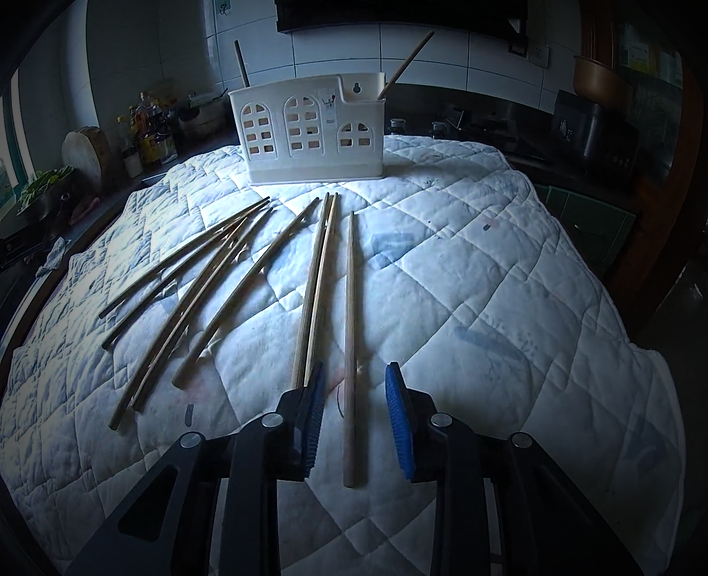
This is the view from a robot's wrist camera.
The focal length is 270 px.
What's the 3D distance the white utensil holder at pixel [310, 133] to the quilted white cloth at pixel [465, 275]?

Roughly 24.4 cm

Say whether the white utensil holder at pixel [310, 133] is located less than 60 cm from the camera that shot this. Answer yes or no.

Yes

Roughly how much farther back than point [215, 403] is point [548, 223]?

Roughly 11.3 cm

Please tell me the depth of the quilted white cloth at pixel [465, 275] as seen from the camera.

Roughly 20.4 cm

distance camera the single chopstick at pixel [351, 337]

Roughly 17.0 cm

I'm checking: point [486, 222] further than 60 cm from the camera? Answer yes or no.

No

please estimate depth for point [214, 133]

Roughly 81.7 cm

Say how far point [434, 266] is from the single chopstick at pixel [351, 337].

Roughly 9.4 cm

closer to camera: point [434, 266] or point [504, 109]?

Point [434, 266]

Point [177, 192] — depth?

Roughly 37.7 cm

